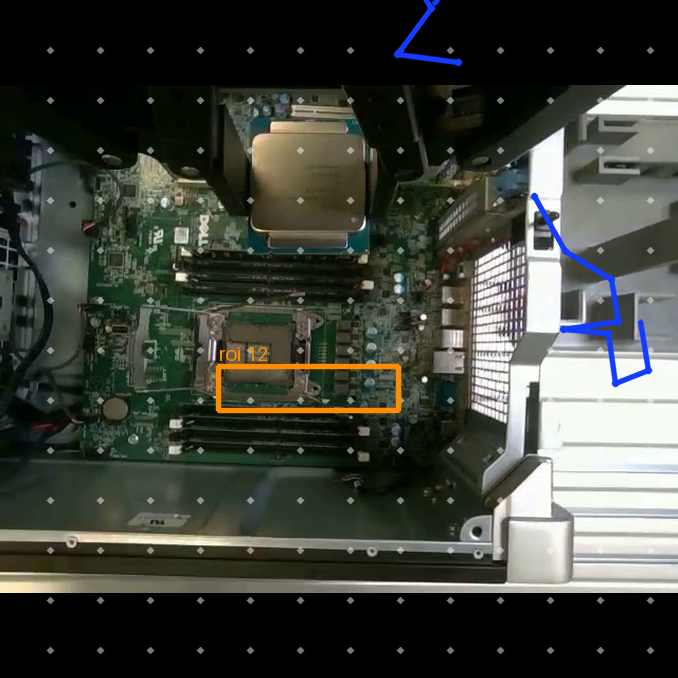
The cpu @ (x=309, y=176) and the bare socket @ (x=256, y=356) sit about 22 cm from each other.
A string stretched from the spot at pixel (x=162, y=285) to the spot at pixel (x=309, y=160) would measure 25 cm.
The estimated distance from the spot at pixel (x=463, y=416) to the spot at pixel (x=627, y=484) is 18 cm.
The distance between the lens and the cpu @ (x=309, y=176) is 14 cm.
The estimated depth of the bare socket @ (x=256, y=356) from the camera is 34 cm.
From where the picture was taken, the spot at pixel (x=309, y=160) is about 14 cm away.
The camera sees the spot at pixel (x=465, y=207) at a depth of 28 cm.
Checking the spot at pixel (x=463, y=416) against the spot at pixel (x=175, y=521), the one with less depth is the spot at pixel (x=175, y=521).
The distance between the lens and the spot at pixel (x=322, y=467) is 35 cm.
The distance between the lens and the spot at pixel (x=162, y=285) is 35 cm.
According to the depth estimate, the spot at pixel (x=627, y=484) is 36 cm from the camera.
